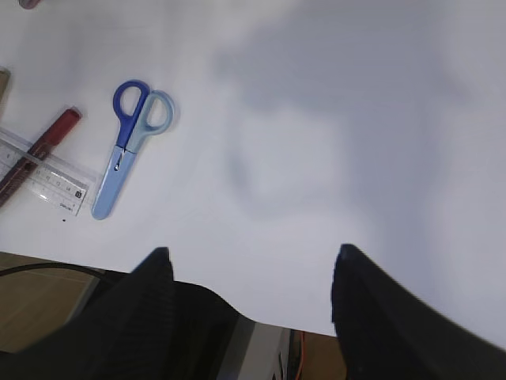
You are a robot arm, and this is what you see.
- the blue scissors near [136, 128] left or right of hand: left
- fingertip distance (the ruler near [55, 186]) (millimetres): 282
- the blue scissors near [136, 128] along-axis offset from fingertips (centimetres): 21
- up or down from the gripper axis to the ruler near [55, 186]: down
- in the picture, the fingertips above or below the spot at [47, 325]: above
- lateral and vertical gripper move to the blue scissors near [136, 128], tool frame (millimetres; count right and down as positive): [-89, 24]
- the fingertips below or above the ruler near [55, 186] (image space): below
